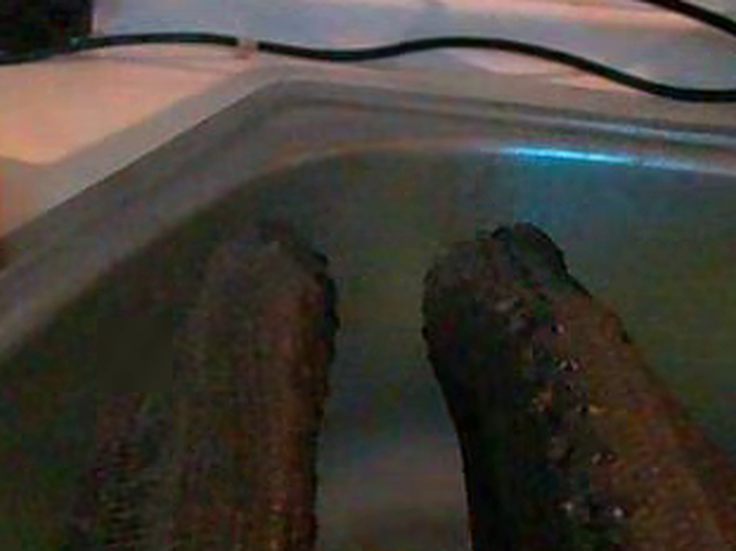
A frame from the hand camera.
Input: Is the spot at pixel (325, 119) nearer to the camera than the spot at pixel (263, 263), or the other way round?
A: the spot at pixel (325, 119)
B: the spot at pixel (263, 263)
Output: B
Input: Estimate the distance that separates the spot at pixel (39, 55) and the spot at pixel (102, 5).
A: 7.8cm
B: 3.4cm
C: 5.1cm
D: 11.8cm
Output: C
Input: Give me the depth of the spot at pixel (102, 5).
A: 52.4cm
B: 35.5cm
Output: A
Input: For this image, determine the depth of the spot at pixel (121, 296).
A: 55.3cm
B: 28.7cm
C: 7.7cm
D: 14.9cm
Output: B
Input: What's the distance from my viewpoint to the spot at pixel (344, 176)?
A: 55.2cm
B: 38.7cm
Output: B
